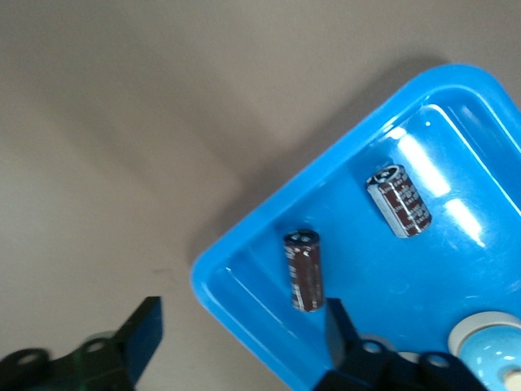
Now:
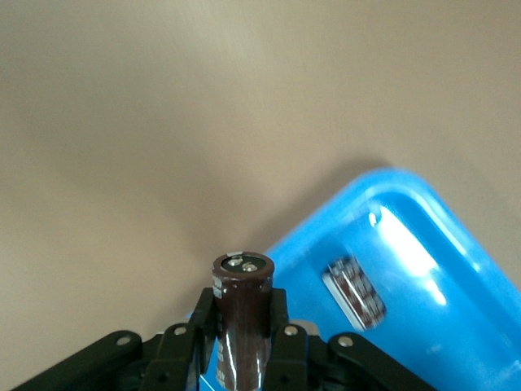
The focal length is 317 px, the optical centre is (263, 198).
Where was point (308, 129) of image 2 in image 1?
[350, 24]
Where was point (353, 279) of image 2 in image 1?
[399, 187]
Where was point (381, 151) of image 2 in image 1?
[435, 44]
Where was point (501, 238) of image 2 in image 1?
out of view
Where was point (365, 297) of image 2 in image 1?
[411, 205]
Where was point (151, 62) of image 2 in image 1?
out of view
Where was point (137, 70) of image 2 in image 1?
out of view
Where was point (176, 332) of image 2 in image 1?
on the gripper
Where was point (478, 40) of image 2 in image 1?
out of view
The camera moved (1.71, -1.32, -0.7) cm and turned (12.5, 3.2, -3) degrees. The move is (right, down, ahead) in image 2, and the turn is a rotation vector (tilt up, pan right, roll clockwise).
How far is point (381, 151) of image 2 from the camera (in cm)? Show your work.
Same point in image 1: (435, 44)
Lens distortion: small
With the camera's turn undone = (435, 44) rotated by (-12.5, -3.2, 3) degrees = (407, 133)
Shift in x = 407 - 381 = 26 px
Pixels from centre = 407 - 263 = 144 px
Depth = (focal length · move right - pixels from centre · move ahead) / shift = (317 · 1.71 - 144 · (-0.7)) / 26 = (542.07 - (-100.8)) / 26 = 642.87 / 26 = 24.7 cm
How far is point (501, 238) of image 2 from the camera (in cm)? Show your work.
Same point in image 1: out of view, so can't triangulate
Estimated depth ≈ 23.8 cm
